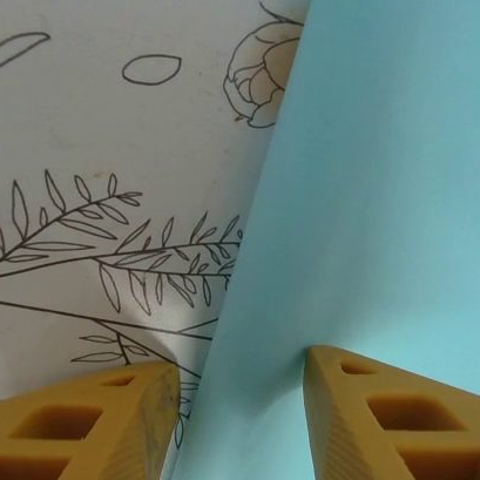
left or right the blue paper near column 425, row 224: Right.
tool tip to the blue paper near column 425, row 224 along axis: 0.5 in.
